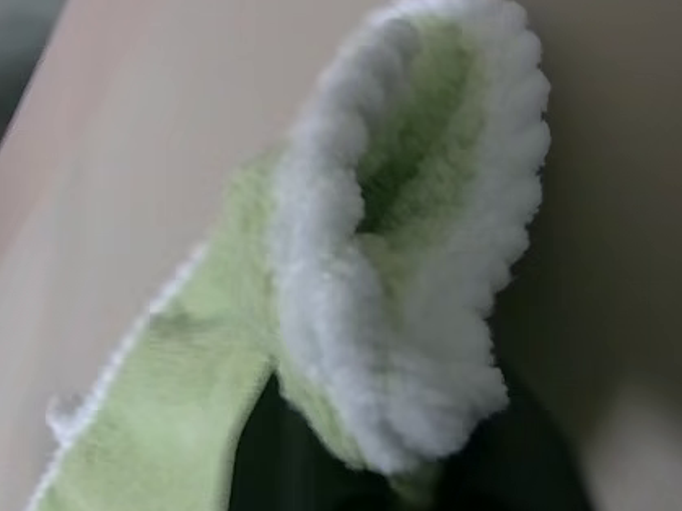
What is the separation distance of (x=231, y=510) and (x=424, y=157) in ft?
0.176

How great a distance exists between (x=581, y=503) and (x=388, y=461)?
0.018 metres

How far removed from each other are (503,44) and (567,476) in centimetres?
6.2

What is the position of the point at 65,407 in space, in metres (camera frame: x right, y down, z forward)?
(-0.107, 0.060, 0.246)

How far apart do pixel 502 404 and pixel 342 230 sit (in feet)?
0.076

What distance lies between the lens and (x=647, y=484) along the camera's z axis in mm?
95

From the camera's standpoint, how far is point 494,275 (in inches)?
3.14

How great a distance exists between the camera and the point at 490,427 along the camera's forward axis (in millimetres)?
62

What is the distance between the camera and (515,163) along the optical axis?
0.087 m

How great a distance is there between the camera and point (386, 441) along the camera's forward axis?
0.199ft

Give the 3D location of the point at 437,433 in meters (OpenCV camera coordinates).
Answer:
(0.009, 0.016, 0.061)

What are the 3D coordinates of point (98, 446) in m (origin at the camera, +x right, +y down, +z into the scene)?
(-0.082, 0.065, 0.215)

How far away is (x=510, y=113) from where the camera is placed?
0.090m

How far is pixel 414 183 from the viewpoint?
0.291 feet

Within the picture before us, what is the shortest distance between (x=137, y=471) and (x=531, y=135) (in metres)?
0.159

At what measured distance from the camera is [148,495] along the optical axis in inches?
7.35

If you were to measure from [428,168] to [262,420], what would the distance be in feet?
0.143

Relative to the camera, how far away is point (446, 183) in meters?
0.087
